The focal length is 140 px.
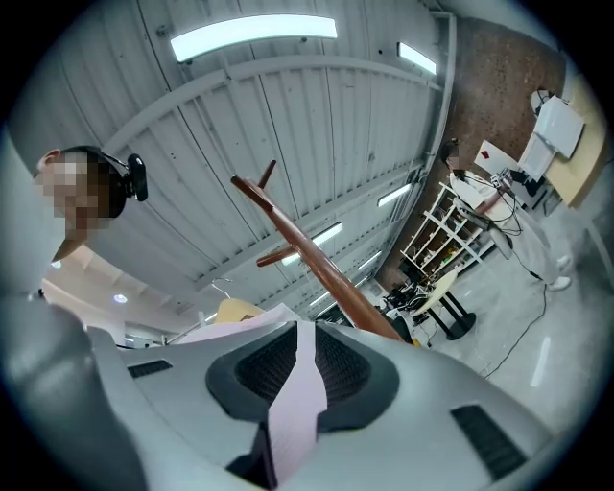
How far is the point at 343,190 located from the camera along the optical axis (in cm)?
235.3

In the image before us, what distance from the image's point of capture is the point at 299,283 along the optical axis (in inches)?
141.93

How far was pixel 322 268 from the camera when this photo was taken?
19.5 cm

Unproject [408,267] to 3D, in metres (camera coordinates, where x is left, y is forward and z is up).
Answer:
(-3.669, 4.615, -0.670)

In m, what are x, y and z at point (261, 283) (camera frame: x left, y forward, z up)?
(0.929, 2.854, -0.714)

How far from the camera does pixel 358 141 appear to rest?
70.49 inches

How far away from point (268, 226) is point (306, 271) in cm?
171.4

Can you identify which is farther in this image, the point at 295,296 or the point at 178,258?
the point at 295,296

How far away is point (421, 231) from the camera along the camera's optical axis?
3592mm

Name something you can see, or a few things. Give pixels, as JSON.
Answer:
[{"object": "garment", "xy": [293, 403]}]

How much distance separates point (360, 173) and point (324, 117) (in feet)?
3.951

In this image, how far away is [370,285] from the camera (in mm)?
5386

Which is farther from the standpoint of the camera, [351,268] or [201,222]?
[351,268]

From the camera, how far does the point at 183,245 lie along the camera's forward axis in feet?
4.717

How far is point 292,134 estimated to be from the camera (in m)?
1.320

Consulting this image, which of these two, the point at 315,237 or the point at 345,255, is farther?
the point at 345,255

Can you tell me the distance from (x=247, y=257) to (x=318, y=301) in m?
3.481

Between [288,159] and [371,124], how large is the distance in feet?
4.763
